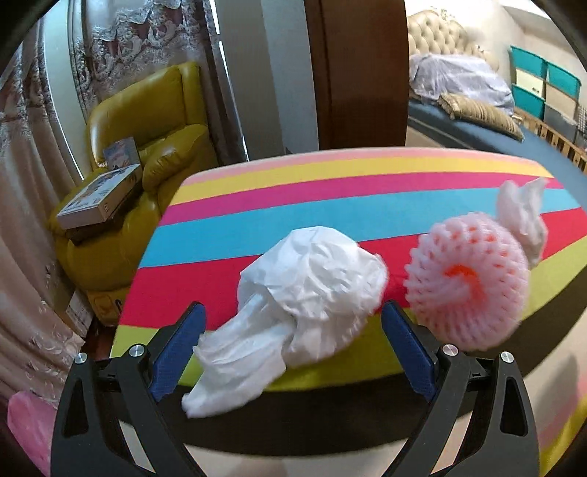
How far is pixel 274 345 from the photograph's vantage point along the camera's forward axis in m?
0.094

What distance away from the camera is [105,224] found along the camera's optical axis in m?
0.608

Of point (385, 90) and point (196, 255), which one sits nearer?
point (196, 255)

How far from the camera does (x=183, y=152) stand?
0.657 meters

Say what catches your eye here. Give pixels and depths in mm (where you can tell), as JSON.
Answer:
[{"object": "pink trash bag", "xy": [25, 421]}, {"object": "crumpled white plastic bag", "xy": [312, 283], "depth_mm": 95}, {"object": "twisted white tissue wad", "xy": [521, 216]}, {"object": "striped tabletop", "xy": [329, 216], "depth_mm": 210}, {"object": "yellow armchair", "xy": [146, 147], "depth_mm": 959}, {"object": "pink foam net", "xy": [466, 286]}]

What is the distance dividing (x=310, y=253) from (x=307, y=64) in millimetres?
611

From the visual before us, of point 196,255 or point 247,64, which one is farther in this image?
point 247,64

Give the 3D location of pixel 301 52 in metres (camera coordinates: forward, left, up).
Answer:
(0.483, -0.016, 0.546)

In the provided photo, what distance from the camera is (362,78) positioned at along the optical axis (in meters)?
0.441

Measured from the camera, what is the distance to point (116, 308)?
71.5cm

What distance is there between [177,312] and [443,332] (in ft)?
0.619

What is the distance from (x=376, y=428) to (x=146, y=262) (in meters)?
0.248

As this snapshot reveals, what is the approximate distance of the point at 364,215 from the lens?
0.675 ft

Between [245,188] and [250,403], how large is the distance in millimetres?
228

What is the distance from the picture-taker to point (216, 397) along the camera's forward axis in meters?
0.087

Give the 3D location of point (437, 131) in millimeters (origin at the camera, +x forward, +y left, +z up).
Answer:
(995, -810, 631)

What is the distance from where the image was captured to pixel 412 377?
0.070 m

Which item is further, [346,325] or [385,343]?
[385,343]
